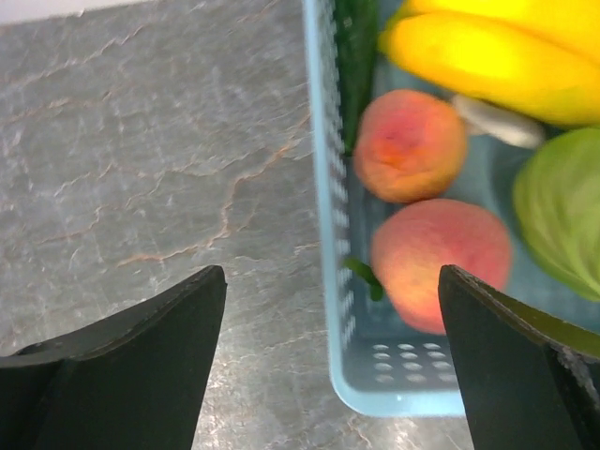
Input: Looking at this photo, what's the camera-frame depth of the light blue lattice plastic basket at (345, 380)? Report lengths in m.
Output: 0.176 metres.
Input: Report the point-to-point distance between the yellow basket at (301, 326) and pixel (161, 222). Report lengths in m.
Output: Not in this picture.
